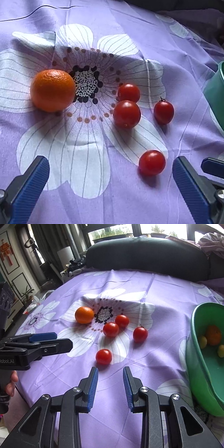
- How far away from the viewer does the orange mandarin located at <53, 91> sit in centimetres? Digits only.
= 15
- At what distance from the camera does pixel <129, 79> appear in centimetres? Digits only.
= 23
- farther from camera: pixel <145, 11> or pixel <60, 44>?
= pixel <145, 11>
